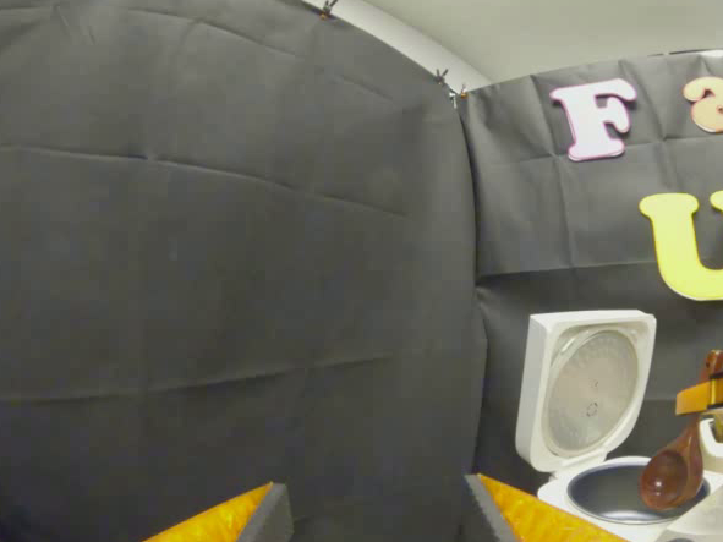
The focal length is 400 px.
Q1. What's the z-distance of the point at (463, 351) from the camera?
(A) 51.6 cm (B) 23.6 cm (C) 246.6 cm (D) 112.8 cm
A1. D

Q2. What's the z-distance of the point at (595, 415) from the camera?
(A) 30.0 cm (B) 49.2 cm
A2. B

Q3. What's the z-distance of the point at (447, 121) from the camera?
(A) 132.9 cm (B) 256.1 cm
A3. A

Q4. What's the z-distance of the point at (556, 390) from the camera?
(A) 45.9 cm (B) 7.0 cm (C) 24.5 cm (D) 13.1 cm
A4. A

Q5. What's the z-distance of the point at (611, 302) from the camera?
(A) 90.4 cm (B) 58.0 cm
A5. A

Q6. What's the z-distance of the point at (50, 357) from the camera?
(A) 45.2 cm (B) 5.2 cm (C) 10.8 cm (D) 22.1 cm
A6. A

